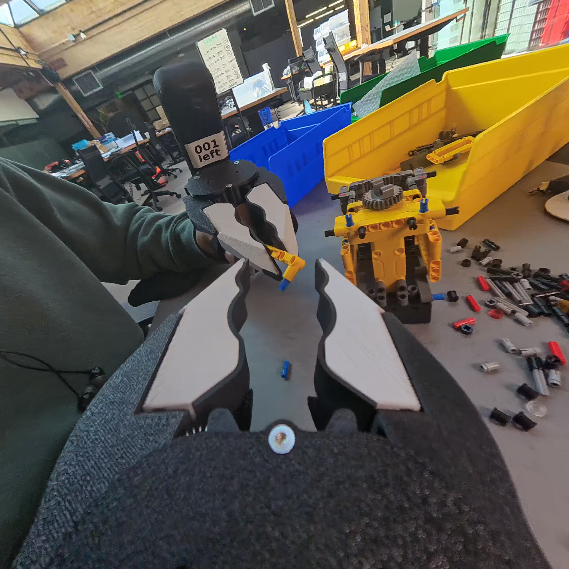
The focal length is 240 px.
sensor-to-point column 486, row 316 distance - 193 mm
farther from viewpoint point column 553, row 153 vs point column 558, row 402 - Point column 553, row 153
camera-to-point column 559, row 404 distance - 142 mm
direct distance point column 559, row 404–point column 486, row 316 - 69 mm
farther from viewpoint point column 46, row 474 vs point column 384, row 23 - Point column 384, row 23
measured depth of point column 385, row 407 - 62 mm
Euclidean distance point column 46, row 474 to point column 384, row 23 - 7046 mm
